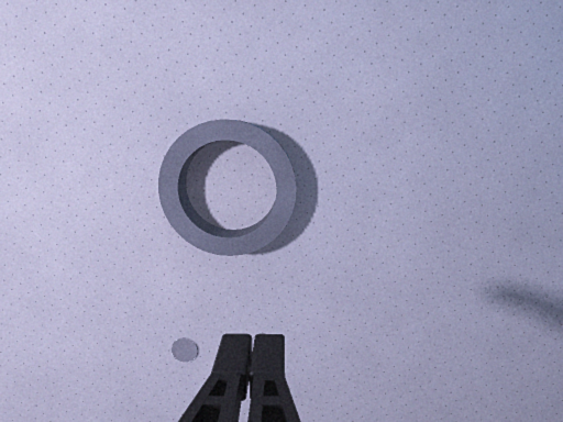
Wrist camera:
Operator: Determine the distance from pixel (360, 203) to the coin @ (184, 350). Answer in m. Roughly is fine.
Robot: 0.21 metres
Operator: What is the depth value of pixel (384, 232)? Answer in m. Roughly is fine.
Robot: 0.32 metres
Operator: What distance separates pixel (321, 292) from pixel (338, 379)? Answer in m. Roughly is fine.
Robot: 0.09 metres
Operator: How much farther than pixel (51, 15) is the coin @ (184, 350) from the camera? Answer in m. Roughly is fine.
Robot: 0.06 metres
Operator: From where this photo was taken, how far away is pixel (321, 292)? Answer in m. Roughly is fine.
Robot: 0.33 metres
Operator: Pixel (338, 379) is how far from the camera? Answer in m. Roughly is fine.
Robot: 0.35 metres
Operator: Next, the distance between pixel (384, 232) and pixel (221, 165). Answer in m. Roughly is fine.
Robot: 0.15 metres
